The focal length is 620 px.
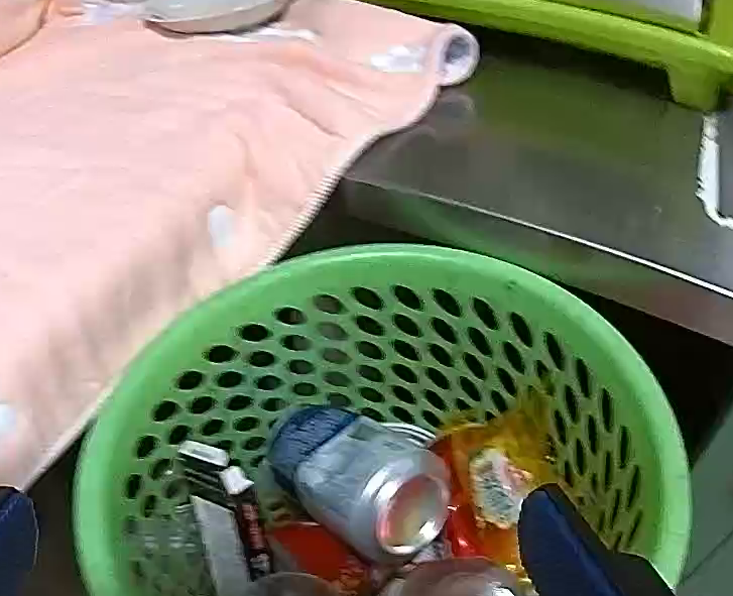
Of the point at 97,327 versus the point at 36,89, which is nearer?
the point at 97,327

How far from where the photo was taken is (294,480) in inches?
13.36

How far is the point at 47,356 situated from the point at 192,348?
0.08 m

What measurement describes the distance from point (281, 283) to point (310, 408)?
8.4 cm

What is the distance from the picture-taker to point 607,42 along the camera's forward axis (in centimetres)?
43.0

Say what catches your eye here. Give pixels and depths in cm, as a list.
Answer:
- can (365, 476): 30.3 cm
- green basket (375, 279): 35.4 cm

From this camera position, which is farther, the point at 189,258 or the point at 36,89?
the point at 36,89

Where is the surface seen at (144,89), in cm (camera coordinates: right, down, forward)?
(-17.3, -16.9, 45.3)

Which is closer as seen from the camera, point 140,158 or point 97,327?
point 97,327

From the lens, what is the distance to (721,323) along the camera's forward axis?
291 mm

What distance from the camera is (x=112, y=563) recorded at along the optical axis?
21.4 centimetres

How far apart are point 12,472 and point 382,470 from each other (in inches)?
7.13

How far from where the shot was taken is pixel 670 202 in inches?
13.34

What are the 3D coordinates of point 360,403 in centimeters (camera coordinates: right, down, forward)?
(-0.3, 7.0, 41.0)

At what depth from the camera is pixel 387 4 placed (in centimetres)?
49.5

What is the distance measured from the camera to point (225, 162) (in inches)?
14.42

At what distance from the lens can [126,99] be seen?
0.44 meters

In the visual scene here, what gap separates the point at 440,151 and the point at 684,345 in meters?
0.19
